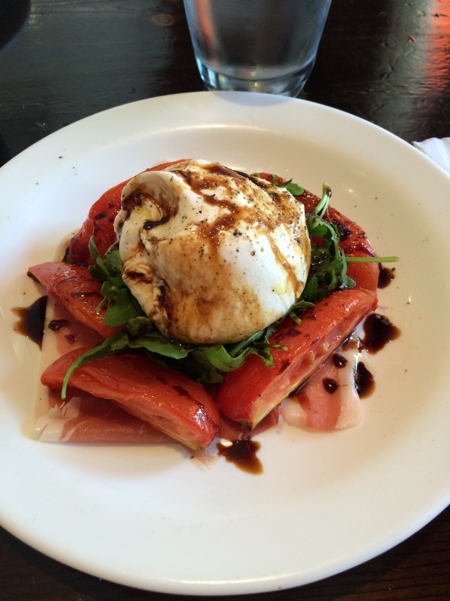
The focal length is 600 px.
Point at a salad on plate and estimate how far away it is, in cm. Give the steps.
Pixel: (205, 312)
Opposite edges: (43, 354), (394, 258)
Size in the image = sqrt((394 - 43)**2 + (354 - 258)**2) = 364 px
True size ~ 17.0 cm
Depth = focal length * true size / size in the image = 600 * 17.0 / 364 = 28.0 cm
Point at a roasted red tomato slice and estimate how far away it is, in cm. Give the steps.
Pixel: (144, 393)
Opposite edges: (56, 359), (218, 423)
Size in the image = sqrt((218 - 56)**2 + (423 - 359)**2) = 174 px
True size ~ 7.9 cm
Depth = focal length * true size / size in the image = 600 * 7.9 / 174 = 27.2 cm
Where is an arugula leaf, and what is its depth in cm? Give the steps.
Pixel: (113, 286)
Opposite edges: (92, 236), (126, 323)
Size in the image = sqrt((126 - 92)**2 + (323 - 236)**2) = 93 px
True size ~ 4.6 cm
Depth = focal length * true size / size in the image = 600 * 4.6 / 93 = 29.7 cm
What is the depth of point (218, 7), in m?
0.375
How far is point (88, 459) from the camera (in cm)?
26.7
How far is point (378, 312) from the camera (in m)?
0.327
